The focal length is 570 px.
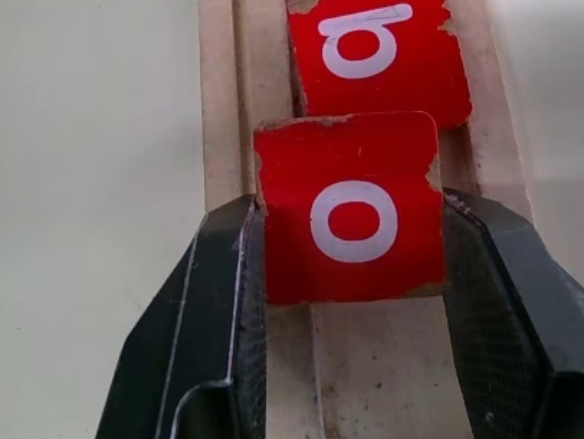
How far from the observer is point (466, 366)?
0.084 meters

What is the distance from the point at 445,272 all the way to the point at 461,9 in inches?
2.60

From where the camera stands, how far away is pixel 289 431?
0.108m

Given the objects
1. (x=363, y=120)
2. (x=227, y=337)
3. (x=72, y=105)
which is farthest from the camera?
(x=72, y=105)

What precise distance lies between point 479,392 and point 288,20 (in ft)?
0.264

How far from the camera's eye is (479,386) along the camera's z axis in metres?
0.078

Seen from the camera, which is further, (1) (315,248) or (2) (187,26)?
(2) (187,26)

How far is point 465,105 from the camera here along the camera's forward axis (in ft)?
0.364

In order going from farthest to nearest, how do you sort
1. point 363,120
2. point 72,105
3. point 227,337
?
point 72,105
point 363,120
point 227,337

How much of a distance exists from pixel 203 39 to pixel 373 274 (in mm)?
70

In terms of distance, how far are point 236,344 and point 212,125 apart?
0.070 meters

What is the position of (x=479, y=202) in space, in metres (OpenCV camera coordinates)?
(0.030, -0.003, 0.090)

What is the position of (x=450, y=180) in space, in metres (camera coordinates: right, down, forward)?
(0.033, -0.008, 0.117)

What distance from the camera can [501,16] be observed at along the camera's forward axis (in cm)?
12.7

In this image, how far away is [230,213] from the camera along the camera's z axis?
0.296 ft

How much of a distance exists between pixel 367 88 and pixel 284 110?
19mm

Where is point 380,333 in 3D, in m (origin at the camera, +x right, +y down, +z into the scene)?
(0.017, 0.022, 0.111)

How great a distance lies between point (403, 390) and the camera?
0.108m

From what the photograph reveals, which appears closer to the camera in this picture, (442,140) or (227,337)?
(227,337)

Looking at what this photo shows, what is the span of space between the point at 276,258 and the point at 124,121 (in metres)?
0.056

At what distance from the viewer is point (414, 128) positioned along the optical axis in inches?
3.77

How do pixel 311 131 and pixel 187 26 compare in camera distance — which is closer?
pixel 311 131

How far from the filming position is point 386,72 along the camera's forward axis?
11.1 centimetres
